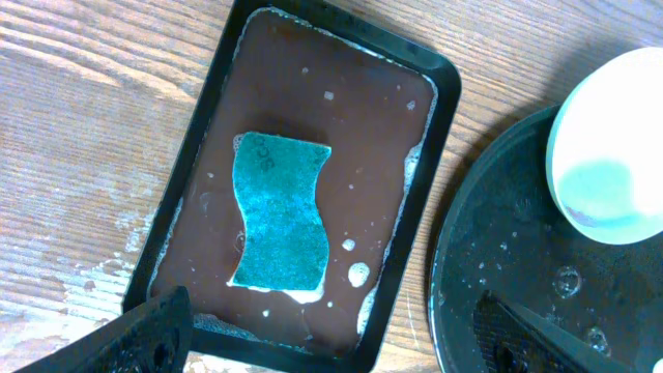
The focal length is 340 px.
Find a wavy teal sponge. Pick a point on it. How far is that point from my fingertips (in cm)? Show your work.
Where the fingertips would meet: at (330, 306), depth ≈ 9.5 cm
Wavy teal sponge: at (280, 162), depth ≈ 25.0 cm
Ahead = object depth − fingertip depth = 25.0 − 9.5 = 15.5 cm
Right of the fingertips ≈ -3.9 cm
Down from the fingertips ≈ -5.2 cm
Straight-line distance = √(ahead² + right² + down²) = √(15.5² + (-3.9)² + (-5.2)²) = 16.8 cm
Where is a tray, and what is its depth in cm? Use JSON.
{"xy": [254, 352], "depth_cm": 25.9}
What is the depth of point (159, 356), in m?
0.081
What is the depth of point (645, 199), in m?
0.349
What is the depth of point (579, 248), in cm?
34.2
